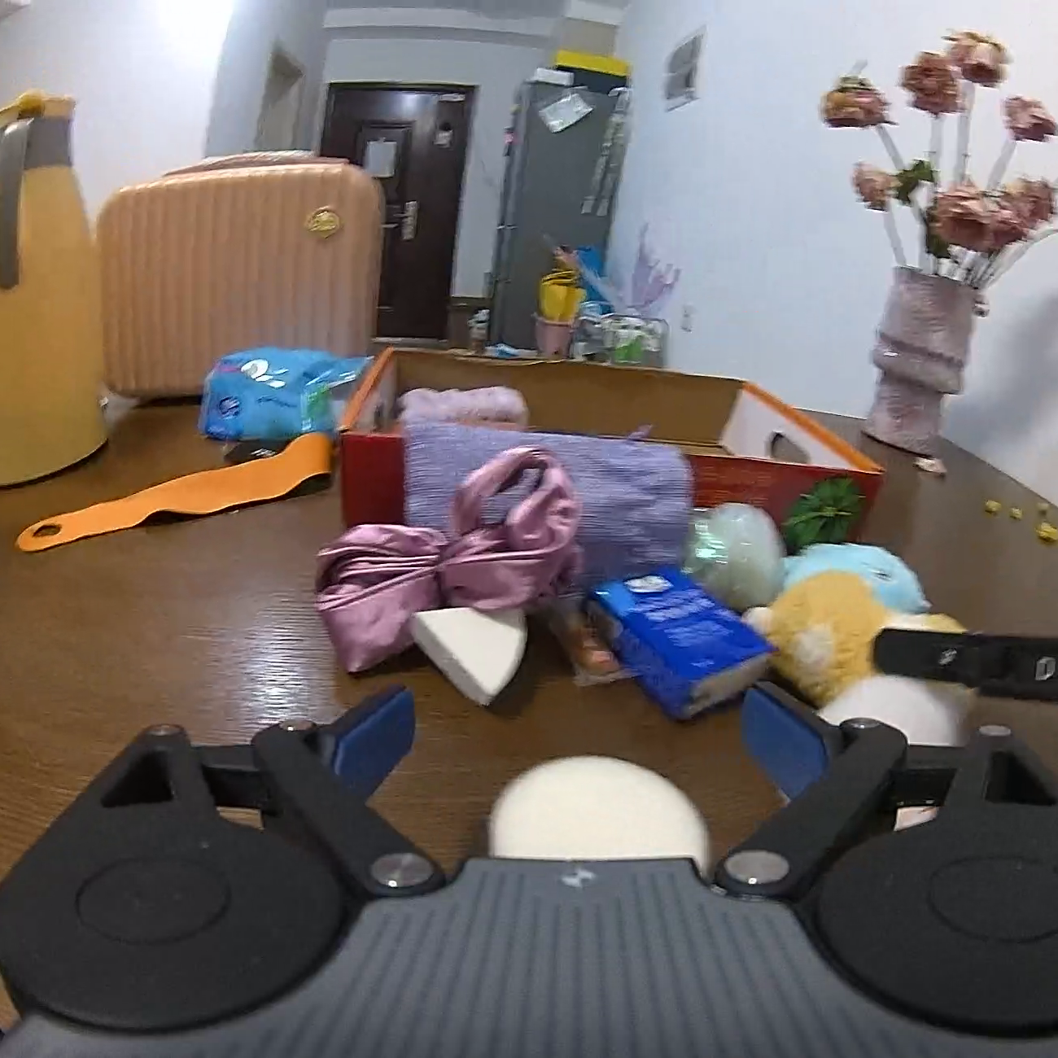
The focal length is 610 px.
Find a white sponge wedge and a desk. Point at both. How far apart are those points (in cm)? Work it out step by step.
White sponge wedge: pixel (471, 652), depth ≈ 22.5 cm
Desk: pixel (137, 636), depth ≈ 22.2 cm
Difference in the image plane ≈ 16.2 cm
Depth difference = 22.5 − 22.2 = 0.3 cm
Straight-line distance = √(difference in the image plane² + depth difference²) = √(16.2² + 0.3²) = 16.2 cm
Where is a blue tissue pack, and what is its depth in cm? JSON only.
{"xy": [679, 640], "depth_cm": 24.4}
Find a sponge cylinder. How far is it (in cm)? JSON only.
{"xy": [597, 806], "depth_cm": 15.8}
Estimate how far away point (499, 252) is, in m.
2.89
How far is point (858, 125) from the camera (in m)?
0.44
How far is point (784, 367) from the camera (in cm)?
138.7
